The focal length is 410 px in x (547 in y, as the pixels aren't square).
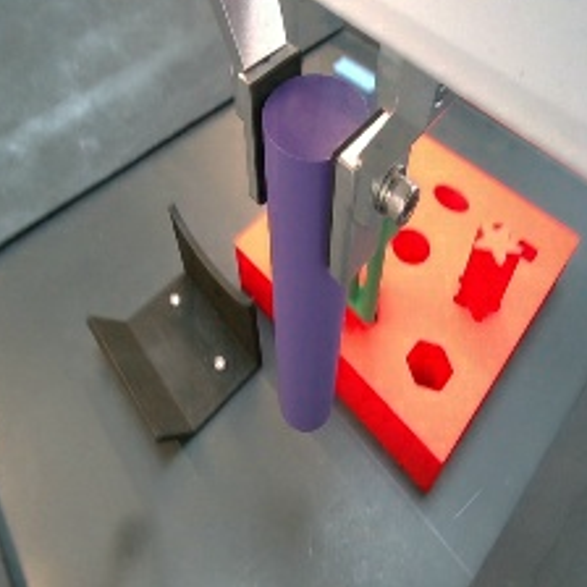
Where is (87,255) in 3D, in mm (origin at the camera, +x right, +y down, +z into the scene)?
(-230, -32, 454)

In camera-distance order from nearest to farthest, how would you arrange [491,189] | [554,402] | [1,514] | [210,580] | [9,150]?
[210,580]
[1,514]
[554,402]
[491,189]
[9,150]

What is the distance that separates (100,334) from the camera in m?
0.36

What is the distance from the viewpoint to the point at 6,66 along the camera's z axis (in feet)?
1.54

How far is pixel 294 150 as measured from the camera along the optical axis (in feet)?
0.38

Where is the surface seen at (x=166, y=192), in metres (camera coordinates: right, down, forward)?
(-0.156, -0.093, 0.502)

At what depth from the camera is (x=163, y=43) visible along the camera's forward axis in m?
0.55

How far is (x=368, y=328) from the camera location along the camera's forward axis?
1.105 feet

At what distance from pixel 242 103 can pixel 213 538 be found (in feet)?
0.87

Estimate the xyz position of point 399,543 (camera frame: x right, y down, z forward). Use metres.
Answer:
(0.080, 0.142, 0.306)

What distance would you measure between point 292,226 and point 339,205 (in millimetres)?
21

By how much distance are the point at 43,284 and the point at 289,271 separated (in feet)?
1.29

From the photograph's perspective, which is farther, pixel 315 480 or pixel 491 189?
pixel 491 189

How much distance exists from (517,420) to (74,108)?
54.6 cm

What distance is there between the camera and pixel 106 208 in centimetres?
49.0

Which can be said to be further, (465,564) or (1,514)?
(1,514)

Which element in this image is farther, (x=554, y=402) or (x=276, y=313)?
(x=554, y=402)

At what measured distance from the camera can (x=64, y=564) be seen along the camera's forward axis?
305mm

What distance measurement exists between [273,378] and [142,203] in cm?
24.6

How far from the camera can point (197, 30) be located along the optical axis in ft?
1.87

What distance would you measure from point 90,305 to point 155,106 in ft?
0.75

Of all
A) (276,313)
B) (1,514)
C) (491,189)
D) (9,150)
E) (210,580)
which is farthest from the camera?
(9,150)

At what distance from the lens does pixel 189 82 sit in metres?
0.56
